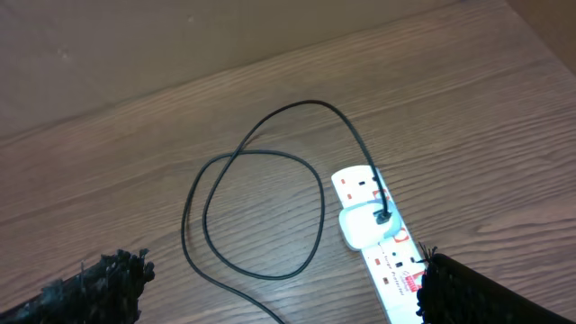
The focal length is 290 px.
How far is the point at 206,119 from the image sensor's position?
49.2 cm

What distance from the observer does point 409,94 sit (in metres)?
0.466

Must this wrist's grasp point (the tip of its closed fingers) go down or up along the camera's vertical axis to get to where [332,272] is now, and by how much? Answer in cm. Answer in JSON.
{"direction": "down", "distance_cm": 10.8}

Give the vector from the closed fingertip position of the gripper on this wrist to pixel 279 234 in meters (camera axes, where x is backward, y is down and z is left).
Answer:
(-0.305, 0.066, 0.008)

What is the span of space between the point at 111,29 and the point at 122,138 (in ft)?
0.568

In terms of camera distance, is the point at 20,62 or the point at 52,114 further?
the point at 52,114

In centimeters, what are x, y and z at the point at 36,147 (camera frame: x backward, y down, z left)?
(-51.0, -2.4, 43.9)

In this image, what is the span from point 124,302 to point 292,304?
0.315 m

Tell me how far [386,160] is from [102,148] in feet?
1.522

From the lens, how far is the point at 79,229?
0.437 m

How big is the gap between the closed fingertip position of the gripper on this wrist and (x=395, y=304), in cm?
29.3

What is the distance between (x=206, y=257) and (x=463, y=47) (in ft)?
1.743

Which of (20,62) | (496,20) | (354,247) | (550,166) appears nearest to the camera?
(354,247)

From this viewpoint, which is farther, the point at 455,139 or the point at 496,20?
the point at 496,20

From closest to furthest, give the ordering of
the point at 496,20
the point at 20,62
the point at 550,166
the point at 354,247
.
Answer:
1. the point at 354,247
2. the point at 550,166
3. the point at 20,62
4. the point at 496,20

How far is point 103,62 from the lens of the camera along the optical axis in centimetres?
45.5

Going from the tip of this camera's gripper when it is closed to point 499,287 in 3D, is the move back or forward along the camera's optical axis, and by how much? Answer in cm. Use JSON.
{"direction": "back", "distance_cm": 2.4}

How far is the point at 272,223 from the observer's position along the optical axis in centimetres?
40.7

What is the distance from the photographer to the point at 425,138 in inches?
17.02

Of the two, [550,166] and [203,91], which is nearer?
[550,166]

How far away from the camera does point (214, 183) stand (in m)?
0.441

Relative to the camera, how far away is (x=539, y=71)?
0.455 meters

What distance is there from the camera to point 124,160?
0.478m

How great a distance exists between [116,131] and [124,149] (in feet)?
0.141

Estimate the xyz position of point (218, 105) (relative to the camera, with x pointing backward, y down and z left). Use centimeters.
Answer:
(-50.1, -9.4, 11.5)

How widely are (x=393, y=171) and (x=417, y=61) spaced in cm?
20.8

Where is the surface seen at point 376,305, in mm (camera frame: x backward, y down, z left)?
(-352, 175, -110)
